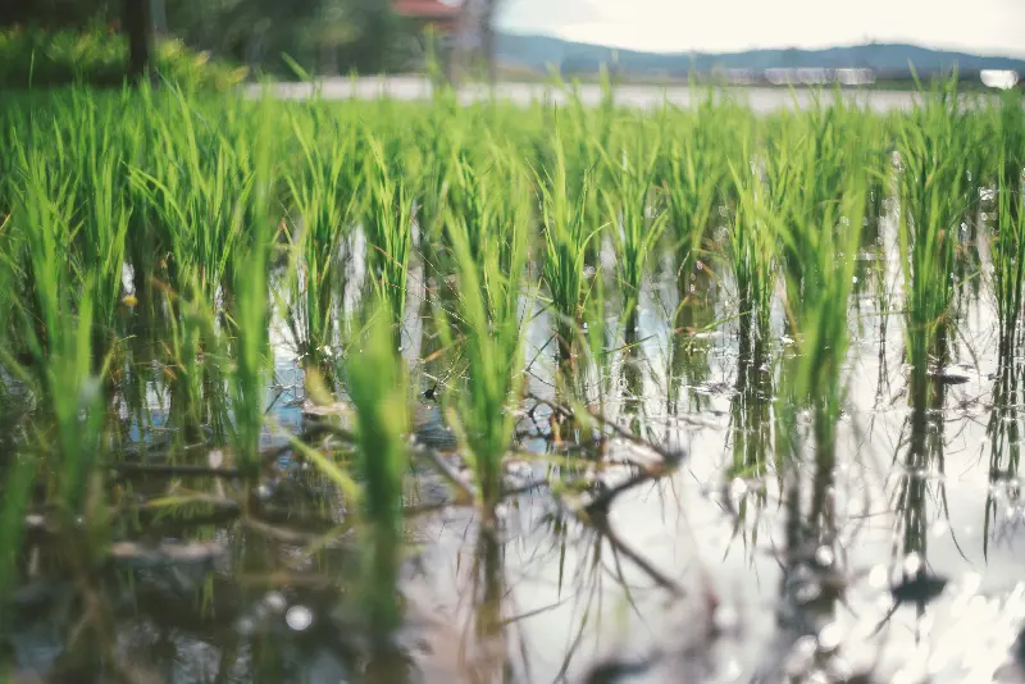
**Question:** Measure the clump of rice plant at pixel (60, 343) for me, longest side. Answer in mm. A rough figure will do.
**Answer:** A ruler laid along the clump of rice plant at pixel (60, 343) would read about 317 mm.

**Question:** What is the real-world size of the rice seedling at pixel (253, 317) at its longest in mm? A rough figure will do.
**Answer:** At full length, the rice seedling at pixel (253, 317) measures close to 263 mm.

**Question:** How far is the clump of rice plant at pixel (60, 343) away from the rice seedling at pixel (253, 317) in mm? A rough figure will do.
**Answer:** The clump of rice plant at pixel (60, 343) and the rice seedling at pixel (253, 317) are 195 mm apart.

